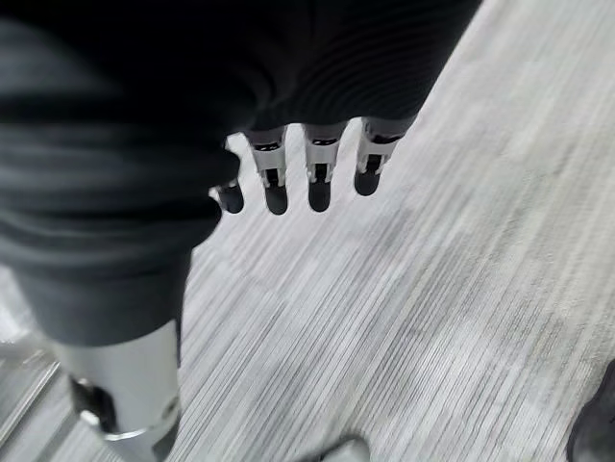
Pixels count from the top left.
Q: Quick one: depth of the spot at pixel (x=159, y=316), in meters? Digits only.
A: 0.061
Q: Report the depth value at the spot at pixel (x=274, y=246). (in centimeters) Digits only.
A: 58.2
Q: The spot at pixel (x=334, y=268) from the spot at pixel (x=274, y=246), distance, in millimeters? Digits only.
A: 123
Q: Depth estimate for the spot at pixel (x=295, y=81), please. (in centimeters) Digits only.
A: 7.0
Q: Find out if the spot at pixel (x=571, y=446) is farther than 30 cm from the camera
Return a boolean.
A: true
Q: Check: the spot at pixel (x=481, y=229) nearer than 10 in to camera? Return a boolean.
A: false
